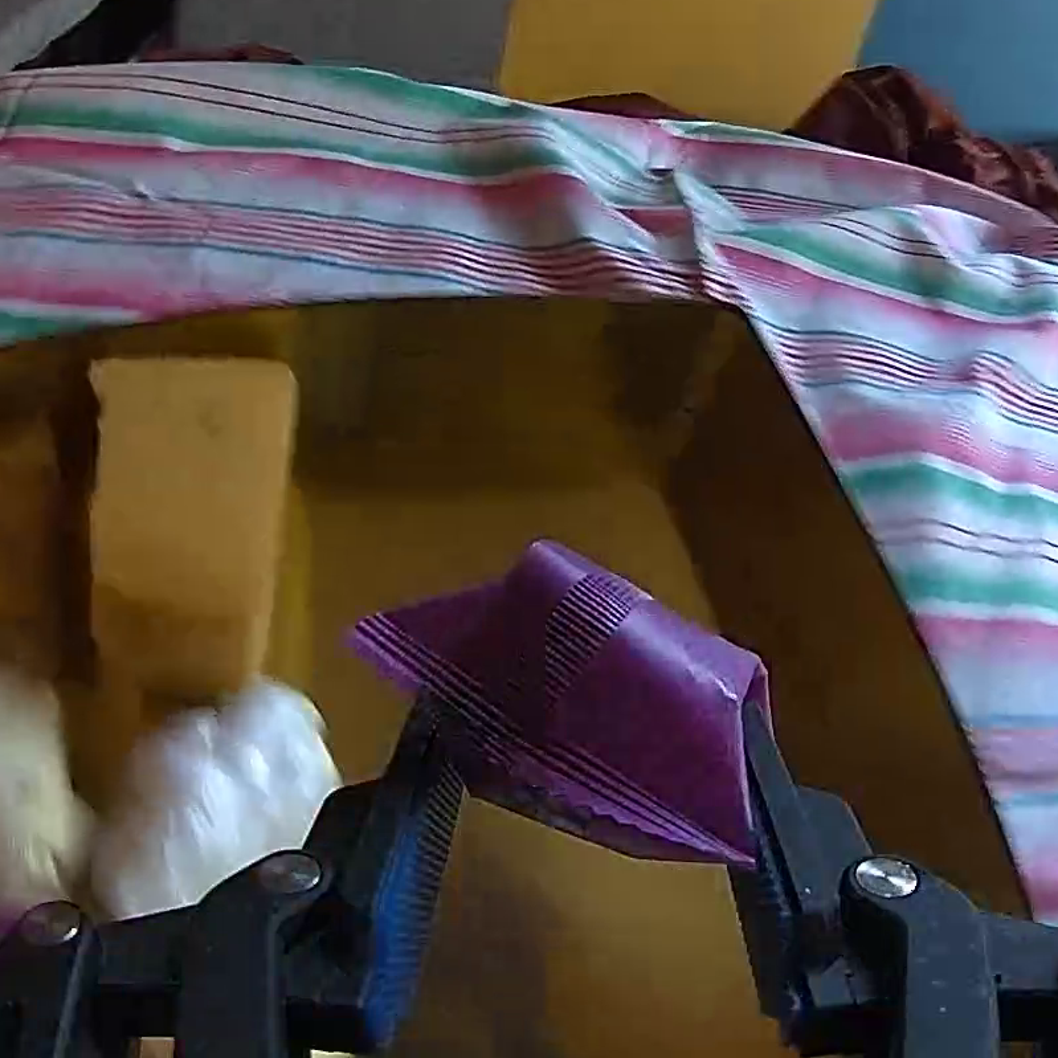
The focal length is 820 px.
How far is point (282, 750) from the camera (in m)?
0.162
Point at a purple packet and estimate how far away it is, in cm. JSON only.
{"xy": [591, 710], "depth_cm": 10.1}
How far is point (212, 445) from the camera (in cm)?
18.1
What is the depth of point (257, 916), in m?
0.068
